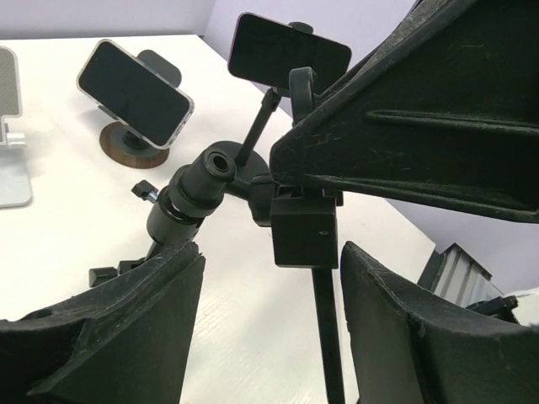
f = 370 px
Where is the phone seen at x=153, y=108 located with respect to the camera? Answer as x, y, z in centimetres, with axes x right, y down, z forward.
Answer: (-15.6, -11.9, 44.6)
